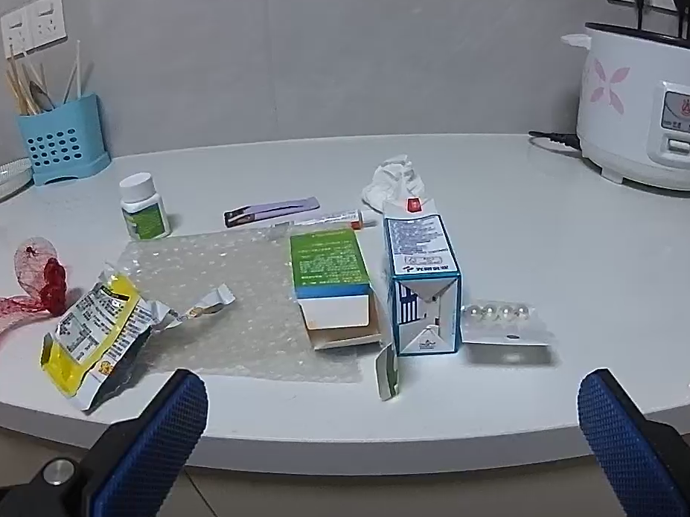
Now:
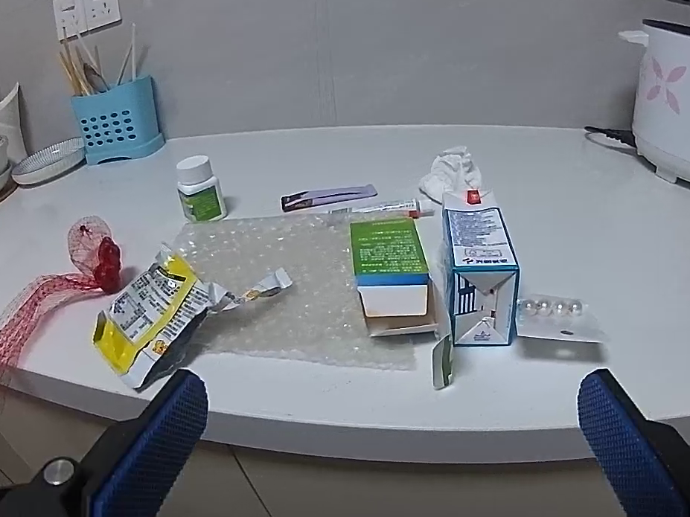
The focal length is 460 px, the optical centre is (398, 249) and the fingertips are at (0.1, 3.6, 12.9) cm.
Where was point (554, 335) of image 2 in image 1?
[501, 339]
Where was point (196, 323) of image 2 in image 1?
[141, 342]
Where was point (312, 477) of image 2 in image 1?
[267, 494]
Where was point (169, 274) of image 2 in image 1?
[112, 294]
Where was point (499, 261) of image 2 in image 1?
[440, 268]
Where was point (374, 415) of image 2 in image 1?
[321, 429]
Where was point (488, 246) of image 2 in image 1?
[428, 253]
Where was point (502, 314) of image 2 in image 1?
[446, 321]
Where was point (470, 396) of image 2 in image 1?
[418, 405]
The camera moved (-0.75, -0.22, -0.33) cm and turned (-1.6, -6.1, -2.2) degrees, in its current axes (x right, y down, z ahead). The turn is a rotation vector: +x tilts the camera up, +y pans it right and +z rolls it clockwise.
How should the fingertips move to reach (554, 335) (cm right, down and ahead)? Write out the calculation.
Same point in image 1: (501, 339)
Lens distortion: small
Without the rotation = (501, 339) rotated by (1.6, 6.1, 2.2) degrees = (550, 333)
Disparity in x = 550 - 554 = -4 px, too small to triangulate
Depth ~ 28.0 cm
Right of the camera ~ 10.1 cm
Down from the camera ~ 5.5 cm
From the fingertips = (right, down, depth) - fingertips = (10.1, 5.5, 28.0) - (0.1, 3.6, 12.9) = (10.0, 1.9, 15.1) cm
Would the fingertips close on that exact spot? no
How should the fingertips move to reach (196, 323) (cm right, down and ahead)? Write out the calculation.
Same point in image 1: (141, 342)
Lens distortion: too large to triangulate
Depth ~ 29.4 cm
Right of the camera ~ -14.0 cm
Down from the camera ~ 5.1 cm
From the fingertips = (right, down, depth) - fingertips = (-14.0, 5.1, 29.4) - (0.1, 3.6, 12.9) = (-14.1, 1.5, 16.5) cm
Would the fingertips close on that exact spot? no
